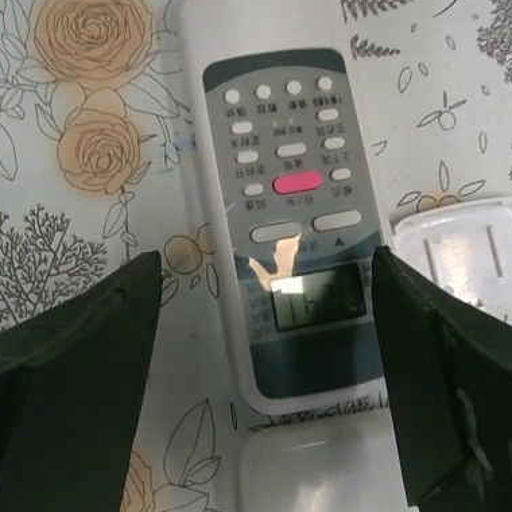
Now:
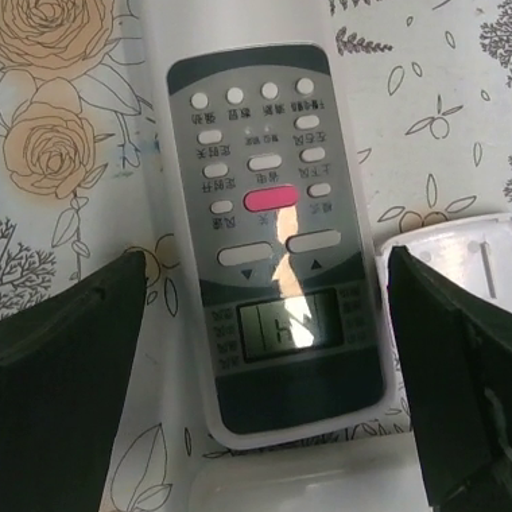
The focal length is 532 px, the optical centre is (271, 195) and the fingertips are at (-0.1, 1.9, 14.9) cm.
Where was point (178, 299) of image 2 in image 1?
[219, 281]
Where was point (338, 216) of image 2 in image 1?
[358, 198]
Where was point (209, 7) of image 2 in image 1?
[238, 17]
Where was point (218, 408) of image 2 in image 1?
[253, 374]
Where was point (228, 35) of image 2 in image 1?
[255, 41]
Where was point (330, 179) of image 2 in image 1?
[350, 165]
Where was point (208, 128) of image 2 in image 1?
[240, 120]
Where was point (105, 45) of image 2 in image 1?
[146, 57]
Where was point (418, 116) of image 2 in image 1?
[427, 110]
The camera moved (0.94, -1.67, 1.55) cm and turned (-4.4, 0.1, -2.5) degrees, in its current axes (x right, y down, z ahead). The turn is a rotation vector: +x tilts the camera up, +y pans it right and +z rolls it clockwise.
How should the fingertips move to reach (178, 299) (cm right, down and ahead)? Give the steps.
Same point in image 1: (219, 281)
Lens distortion: small
Without the rotation = (219, 281) rotated by (4.4, -0.1, 2.5) degrees = (216, 237)
Parallax in y = 237 - 299 = -62 px
Pixels from centre = 237 - 195 = 42 px
Depth = (focal length * move down - pixels from centre * move ahead) / parallax = (532 * (-1.67) - 42 * 1.55) / (-62) = (-888.44 - 65.1) / (-62) = -953.54 / (-62) = 15.4 cm
Right of the camera = (x - centre x) * depth / focal length = (178 - 271) * 15.4 / 532 = -2.7 cm
Down from the camera = (y - centre y) * depth / focal length = (299 - 195) * 15.4 / 532 = 3.0 cm
Offset = (right, down, depth) - fingertips = (-2.7, 3.0, 15.4) - (-0.1, 1.9, 14.9) = (-2.6, 1.1, 0.5) cm
Between the fingers? maybe
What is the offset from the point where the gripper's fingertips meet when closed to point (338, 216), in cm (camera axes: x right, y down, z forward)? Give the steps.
Same point in image 1: (358, 198)
Lens distortion: small
Without the rotation = (358, 198) rotated by (4.4, -0.1, 2.5) degrees = (358, 161)
Parallax in y = 161 - 216 = -55 px
Pixels from centre = 161 - 195 = -34 px
Depth = (focal length * move down - pixels from centre * move ahead) / parallax = (532 * (-1.67) - (-34) * 1.55) / (-55) = (-888.44 - (-52.7)) / (-55) = -835.74 / (-55) = 15.2 cm
Right of the camera = (x - centre x) * depth / focal length = (338 - 271) * 15.2 / 532 = 1.9 cm
Down from the camera = (y - centre y) * depth / focal length = (216 - 195) * 15.2 / 532 = 0.6 cm
Offset = (right, down, depth) - fingertips = (1.9, 0.6, 15.2) - (-0.1, 1.9, 14.9) = (2.0, -1.3, 0.3) cm
Between the fingers? maybe
